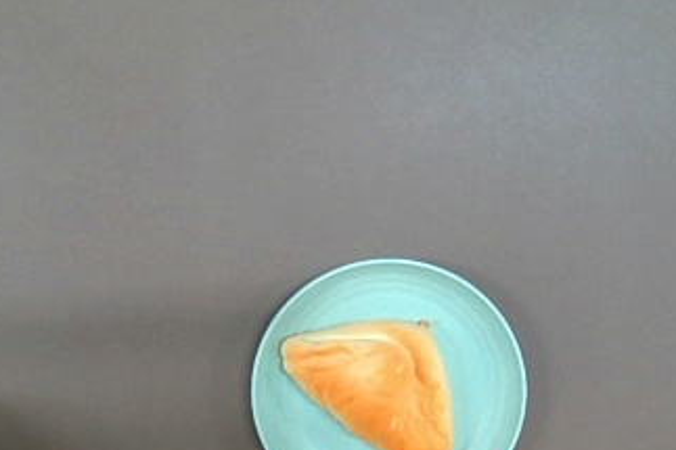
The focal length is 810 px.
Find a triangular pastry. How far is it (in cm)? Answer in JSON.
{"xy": [375, 390], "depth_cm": 56.3}
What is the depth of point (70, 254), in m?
0.597
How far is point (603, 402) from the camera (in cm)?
60.9
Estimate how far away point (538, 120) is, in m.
0.570
